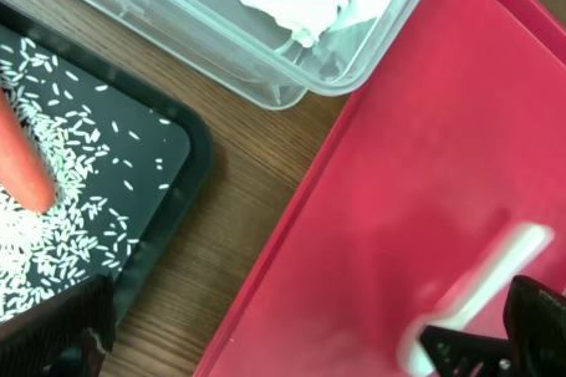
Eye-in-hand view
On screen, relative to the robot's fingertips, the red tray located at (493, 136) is higher.
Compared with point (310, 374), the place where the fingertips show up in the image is higher.
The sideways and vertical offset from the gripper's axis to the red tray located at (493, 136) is 15 cm right and 6 cm down.
